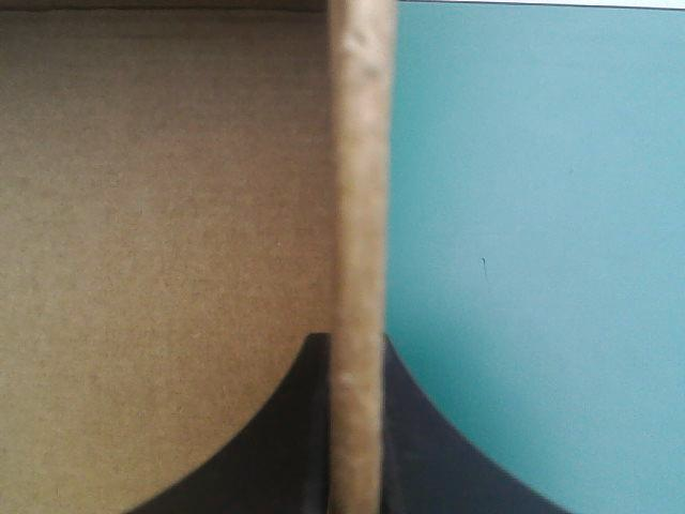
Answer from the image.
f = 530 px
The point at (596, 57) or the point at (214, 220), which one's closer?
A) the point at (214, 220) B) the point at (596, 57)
A
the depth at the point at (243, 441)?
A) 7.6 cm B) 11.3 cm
A
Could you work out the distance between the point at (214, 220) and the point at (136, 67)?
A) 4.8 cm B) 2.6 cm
A
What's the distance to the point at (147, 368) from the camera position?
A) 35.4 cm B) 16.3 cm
B
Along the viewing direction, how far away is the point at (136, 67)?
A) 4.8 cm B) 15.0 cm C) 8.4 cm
B
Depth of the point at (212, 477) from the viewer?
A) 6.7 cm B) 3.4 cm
A
